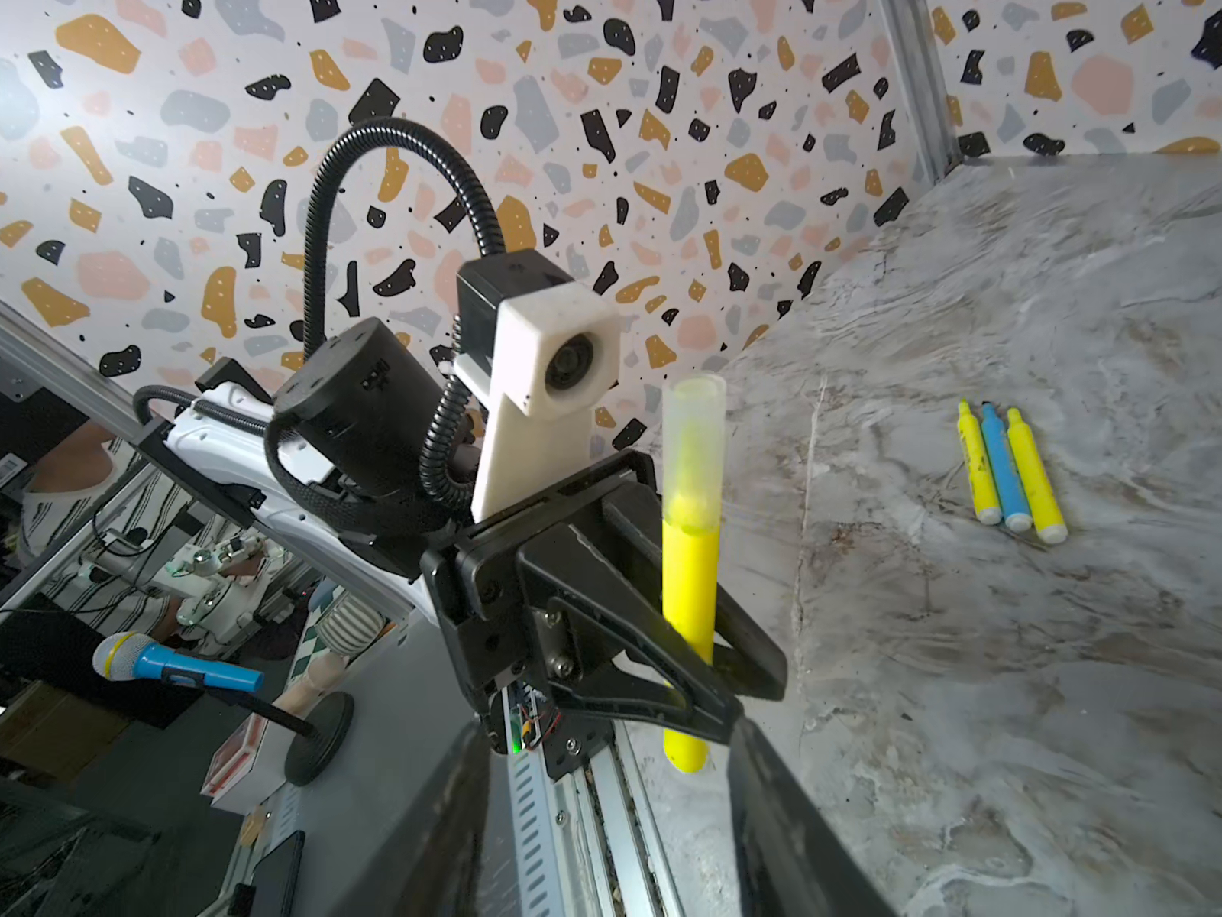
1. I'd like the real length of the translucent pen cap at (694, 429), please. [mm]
37 mm
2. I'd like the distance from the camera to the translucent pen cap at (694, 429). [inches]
5 in
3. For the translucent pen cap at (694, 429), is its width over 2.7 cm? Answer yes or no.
no
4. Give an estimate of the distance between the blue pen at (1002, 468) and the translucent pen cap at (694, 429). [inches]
15 in
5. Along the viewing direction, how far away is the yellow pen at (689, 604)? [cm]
14 cm
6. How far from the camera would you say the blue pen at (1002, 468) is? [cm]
39 cm
